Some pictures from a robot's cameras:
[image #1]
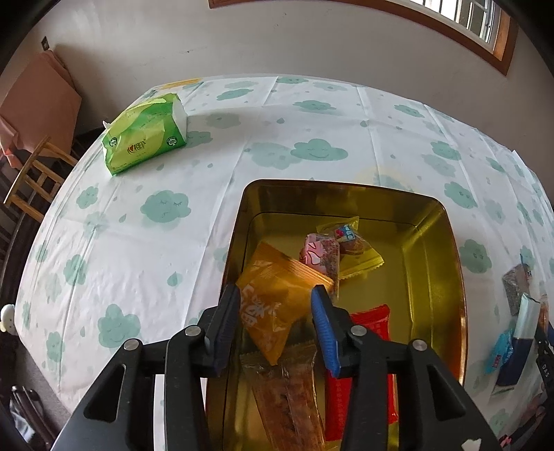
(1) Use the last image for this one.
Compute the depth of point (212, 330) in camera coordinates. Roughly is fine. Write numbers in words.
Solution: Eight centimetres.
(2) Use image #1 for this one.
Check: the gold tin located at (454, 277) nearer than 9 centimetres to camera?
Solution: No.
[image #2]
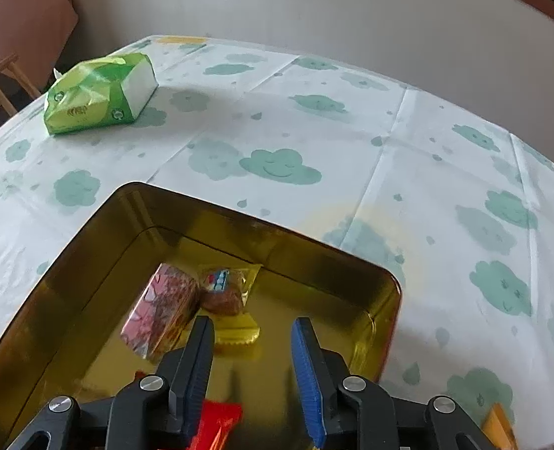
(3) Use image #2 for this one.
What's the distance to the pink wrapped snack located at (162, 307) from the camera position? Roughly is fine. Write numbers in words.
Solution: Fourteen centimetres.
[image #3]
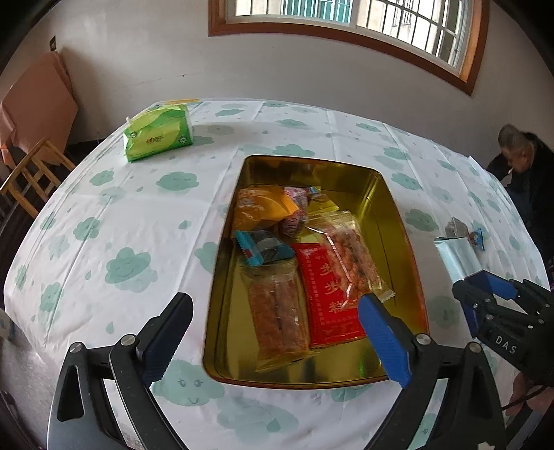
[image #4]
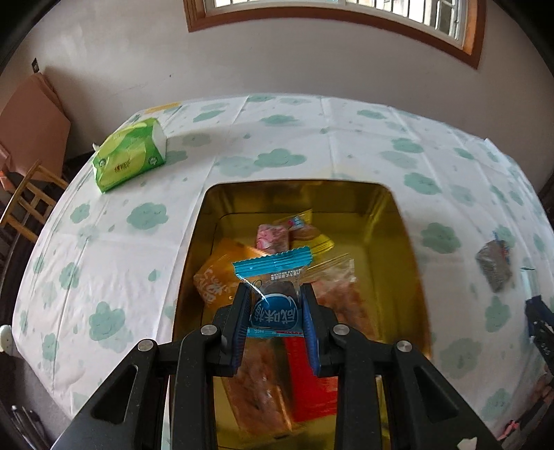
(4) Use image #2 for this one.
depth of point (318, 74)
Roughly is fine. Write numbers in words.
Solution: Thirty-nine centimetres.
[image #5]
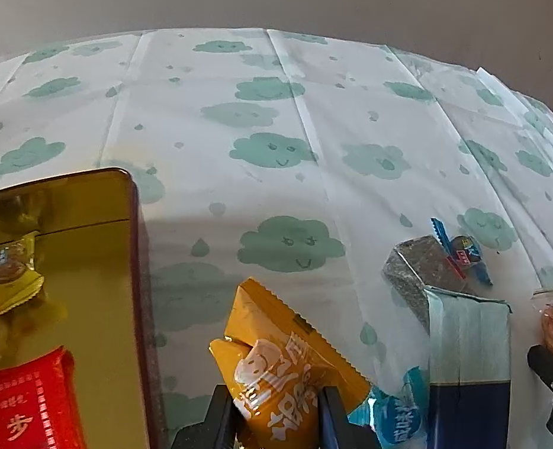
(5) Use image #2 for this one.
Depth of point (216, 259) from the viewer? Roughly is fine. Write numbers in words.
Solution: Twenty centimetres.
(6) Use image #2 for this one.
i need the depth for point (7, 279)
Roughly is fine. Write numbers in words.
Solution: Eighteen centimetres.
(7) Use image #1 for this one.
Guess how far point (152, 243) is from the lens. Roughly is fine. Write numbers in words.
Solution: Twenty centimetres.
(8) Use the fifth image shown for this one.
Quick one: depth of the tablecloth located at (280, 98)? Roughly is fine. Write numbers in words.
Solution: Thirty-four centimetres.
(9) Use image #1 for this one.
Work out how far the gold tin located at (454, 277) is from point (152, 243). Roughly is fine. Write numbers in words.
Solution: Twenty-eight centimetres.
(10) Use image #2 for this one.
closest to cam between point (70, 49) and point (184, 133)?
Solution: Point (184, 133).
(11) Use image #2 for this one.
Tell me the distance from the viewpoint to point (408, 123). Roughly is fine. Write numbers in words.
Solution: Thirty-one centimetres.
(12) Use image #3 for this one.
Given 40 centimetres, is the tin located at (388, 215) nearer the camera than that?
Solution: Yes.
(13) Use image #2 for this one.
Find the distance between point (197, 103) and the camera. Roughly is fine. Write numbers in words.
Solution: Thirty-three centimetres.
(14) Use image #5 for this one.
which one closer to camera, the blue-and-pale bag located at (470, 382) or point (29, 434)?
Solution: Point (29, 434).
